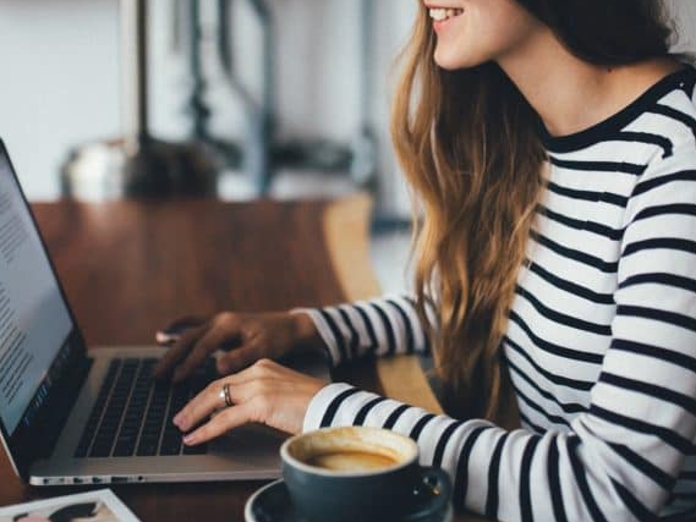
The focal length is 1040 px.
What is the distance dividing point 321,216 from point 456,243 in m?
0.72

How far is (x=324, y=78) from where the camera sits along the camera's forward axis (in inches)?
131

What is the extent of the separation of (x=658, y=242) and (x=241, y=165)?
2.55 m

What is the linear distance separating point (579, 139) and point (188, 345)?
1.65ft

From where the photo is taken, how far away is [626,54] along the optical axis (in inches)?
43.5

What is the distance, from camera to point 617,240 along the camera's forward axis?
1.07m

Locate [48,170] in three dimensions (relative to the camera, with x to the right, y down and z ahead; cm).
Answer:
(-97, -29, 335)

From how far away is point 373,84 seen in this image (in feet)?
11.0

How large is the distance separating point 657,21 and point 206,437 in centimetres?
66

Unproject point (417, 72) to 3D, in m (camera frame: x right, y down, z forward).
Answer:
(0.09, -0.26, 1.40)

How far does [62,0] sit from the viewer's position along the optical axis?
126 inches

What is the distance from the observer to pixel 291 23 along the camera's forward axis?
328cm

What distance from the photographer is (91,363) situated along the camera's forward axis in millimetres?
1224

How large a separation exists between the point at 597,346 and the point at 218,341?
43 cm

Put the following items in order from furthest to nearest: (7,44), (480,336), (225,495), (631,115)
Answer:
(7,44), (480,336), (631,115), (225,495)

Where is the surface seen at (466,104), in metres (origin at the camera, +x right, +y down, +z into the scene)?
(0.16, -0.21, 1.37)

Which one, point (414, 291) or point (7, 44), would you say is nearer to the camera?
point (414, 291)

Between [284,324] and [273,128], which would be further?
[273,128]

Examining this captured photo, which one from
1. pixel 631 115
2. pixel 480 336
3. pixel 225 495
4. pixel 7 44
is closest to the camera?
pixel 225 495

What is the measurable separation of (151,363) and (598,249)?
0.53 m

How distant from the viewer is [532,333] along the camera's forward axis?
47.1 inches

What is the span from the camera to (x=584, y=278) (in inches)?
43.7

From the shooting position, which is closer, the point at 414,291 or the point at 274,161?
the point at 414,291
